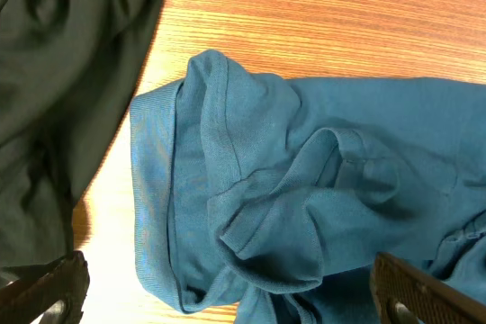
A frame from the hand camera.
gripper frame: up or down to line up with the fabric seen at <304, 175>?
Down
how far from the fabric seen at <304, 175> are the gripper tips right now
Roughly 15.7 centimeters
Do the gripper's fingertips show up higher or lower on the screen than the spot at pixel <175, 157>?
Lower
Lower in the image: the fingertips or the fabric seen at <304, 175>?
The fingertips
